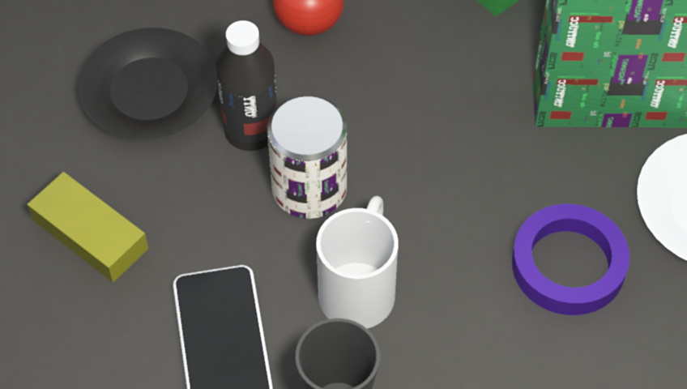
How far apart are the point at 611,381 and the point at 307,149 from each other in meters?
0.351

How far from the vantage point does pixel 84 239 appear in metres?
1.435

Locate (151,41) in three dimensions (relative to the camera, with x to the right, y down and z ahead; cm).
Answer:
(-20.1, -16.0, 158.6)

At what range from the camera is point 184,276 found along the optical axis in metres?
1.437

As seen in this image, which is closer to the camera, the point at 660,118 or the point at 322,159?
the point at 322,159

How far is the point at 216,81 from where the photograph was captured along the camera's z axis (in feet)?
5.097

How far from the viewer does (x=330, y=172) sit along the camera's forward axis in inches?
55.86

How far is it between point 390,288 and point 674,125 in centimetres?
36.5

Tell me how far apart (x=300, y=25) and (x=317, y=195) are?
0.214m

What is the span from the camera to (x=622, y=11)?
138.4 centimetres

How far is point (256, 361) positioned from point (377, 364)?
15.4 centimetres

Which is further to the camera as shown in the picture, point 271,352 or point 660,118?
point 660,118

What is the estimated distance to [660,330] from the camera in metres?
1.415

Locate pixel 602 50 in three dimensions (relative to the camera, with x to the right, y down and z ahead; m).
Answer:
(0.246, -0.136, 1.433)

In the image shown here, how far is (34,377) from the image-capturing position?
139.0cm

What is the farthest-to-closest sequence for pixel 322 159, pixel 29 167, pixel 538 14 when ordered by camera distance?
pixel 538 14
pixel 29 167
pixel 322 159

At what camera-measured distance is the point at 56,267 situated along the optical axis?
145.2cm
